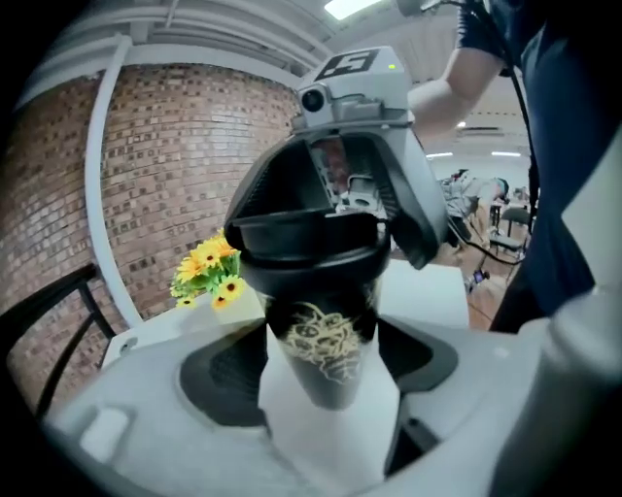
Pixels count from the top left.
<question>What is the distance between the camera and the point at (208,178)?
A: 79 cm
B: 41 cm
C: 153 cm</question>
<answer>A</answer>
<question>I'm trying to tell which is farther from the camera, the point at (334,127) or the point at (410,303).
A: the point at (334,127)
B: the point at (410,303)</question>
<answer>B</answer>
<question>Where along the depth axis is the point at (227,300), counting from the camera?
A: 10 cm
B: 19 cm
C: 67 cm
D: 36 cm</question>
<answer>B</answer>
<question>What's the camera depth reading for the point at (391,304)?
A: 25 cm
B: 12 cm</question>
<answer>A</answer>
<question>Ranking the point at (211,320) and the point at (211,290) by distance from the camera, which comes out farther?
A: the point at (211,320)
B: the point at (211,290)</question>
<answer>A</answer>
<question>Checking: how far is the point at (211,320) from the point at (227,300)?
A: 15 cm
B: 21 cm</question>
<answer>A</answer>
